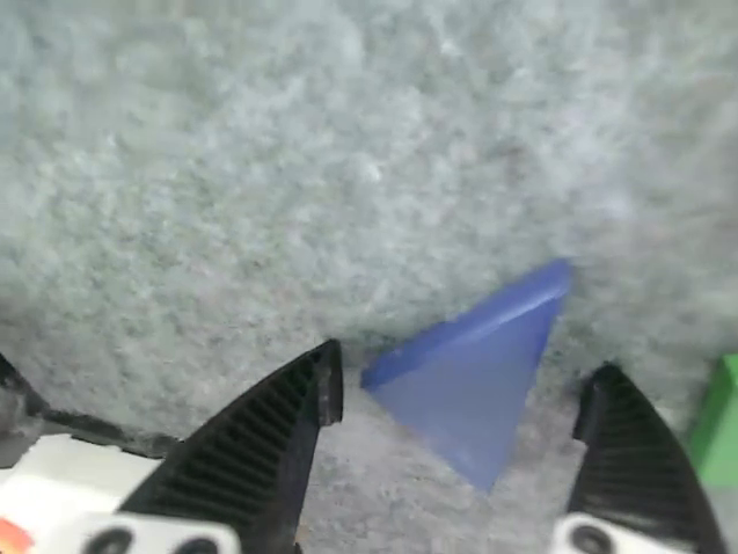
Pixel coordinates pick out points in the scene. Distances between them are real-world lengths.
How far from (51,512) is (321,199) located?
0.370ft

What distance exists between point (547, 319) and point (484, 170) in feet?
0.10

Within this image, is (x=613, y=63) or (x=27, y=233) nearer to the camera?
(x=613, y=63)

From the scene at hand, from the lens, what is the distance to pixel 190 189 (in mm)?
98

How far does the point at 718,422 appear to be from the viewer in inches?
3.92

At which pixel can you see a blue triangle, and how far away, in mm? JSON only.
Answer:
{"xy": [479, 380], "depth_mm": 110}

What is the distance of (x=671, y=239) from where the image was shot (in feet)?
0.29

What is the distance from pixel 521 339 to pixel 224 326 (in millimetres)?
65

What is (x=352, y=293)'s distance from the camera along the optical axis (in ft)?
0.35

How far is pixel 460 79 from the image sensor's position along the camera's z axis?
78mm

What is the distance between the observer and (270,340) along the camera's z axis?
0.12 m

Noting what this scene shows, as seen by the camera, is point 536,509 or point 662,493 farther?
point 536,509

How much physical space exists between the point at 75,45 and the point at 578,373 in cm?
11.1

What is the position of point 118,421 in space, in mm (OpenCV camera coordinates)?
(-69, 40, 147)

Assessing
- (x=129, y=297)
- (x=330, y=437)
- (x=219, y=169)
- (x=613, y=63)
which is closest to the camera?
(x=613, y=63)

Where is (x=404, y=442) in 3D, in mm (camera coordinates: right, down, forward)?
(9, 43, 135)

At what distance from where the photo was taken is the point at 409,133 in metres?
0.09

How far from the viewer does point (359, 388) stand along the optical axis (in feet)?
0.41
